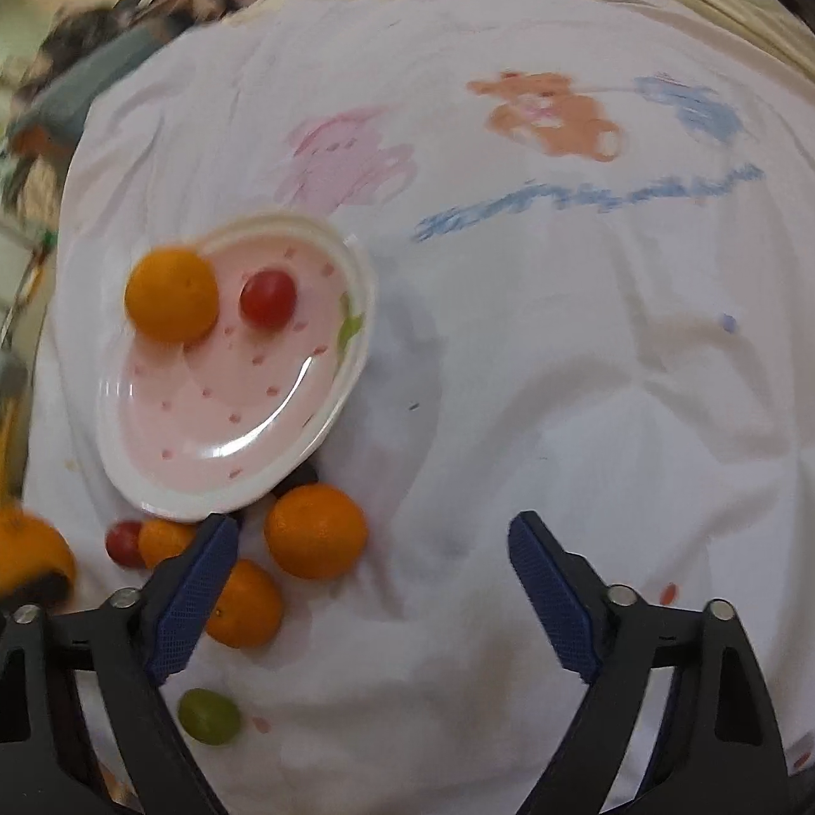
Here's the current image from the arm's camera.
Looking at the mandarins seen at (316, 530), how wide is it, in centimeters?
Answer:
I'd estimate 4.3 centimeters.
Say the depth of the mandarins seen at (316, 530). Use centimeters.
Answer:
It's 15.1 centimeters away.
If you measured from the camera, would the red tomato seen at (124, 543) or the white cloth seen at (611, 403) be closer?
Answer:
Pretty sure it's the white cloth.
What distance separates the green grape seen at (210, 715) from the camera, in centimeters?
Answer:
Approximately 13.6 centimeters.
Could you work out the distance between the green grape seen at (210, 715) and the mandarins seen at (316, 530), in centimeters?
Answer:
Best guess: 11.7 centimeters.
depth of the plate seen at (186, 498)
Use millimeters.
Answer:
178 millimeters, roughly.
